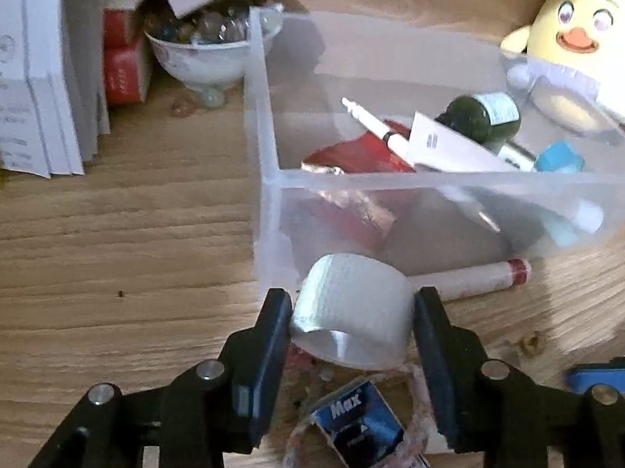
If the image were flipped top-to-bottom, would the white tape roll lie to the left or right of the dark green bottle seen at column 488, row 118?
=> Left
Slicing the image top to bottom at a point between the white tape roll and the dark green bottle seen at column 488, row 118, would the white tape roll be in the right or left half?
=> Left
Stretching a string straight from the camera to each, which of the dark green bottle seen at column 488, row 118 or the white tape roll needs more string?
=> The dark green bottle
